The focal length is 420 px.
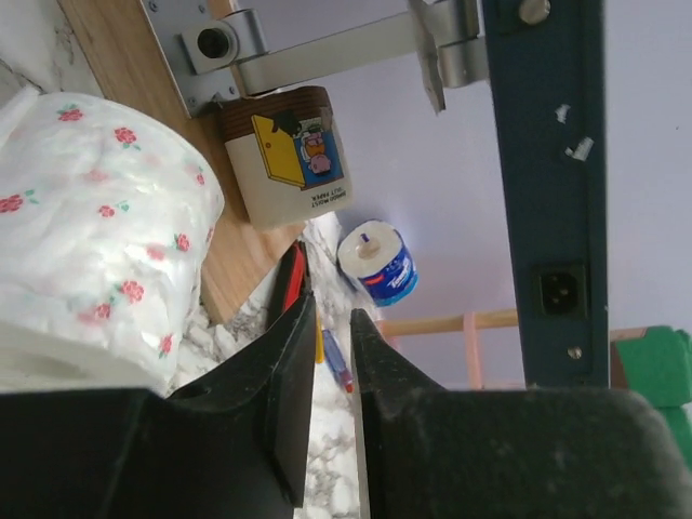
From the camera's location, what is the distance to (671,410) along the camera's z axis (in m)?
0.60

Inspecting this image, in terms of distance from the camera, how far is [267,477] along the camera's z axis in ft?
0.20

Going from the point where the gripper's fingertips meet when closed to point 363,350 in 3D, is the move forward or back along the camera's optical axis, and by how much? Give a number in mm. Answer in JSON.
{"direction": "back", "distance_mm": 49}

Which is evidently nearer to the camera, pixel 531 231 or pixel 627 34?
pixel 531 231

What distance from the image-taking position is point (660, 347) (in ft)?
1.95

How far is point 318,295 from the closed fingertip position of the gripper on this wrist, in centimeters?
45.8

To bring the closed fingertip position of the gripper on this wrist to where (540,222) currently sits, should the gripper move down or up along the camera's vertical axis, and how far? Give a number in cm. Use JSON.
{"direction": "up", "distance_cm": 3.9}

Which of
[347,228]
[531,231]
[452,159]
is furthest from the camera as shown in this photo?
[347,228]

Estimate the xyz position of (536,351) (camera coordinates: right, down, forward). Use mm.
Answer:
(107, 49, 239)

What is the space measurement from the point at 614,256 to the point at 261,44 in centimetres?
60.8

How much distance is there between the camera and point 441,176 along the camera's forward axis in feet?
2.15

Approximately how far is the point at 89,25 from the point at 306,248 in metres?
0.36

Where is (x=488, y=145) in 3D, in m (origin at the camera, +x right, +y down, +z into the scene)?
(0.199, -0.170, 0.603)

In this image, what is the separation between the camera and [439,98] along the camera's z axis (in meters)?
0.29

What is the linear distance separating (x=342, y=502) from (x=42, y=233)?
0.56 metres

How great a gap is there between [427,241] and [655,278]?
1.212 feet

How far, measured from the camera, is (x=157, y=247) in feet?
0.62

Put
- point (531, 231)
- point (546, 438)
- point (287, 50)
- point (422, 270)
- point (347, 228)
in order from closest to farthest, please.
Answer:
point (546, 438) → point (531, 231) → point (287, 50) → point (347, 228) → point (422, 270)

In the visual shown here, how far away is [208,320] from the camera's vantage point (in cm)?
37.7

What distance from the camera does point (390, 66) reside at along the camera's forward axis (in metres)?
0.56

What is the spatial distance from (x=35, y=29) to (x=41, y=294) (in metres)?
0.21

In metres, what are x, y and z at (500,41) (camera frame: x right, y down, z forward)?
(0.064, -0.094, 0.176)

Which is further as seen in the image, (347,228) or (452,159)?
(347,228)

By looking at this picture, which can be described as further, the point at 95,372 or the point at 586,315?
the point at 586,315

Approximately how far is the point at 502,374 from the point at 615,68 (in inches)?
22.85

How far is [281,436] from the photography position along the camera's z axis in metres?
0.07

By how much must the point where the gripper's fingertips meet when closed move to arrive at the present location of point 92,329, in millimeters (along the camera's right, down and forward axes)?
(-90, 6, 9)
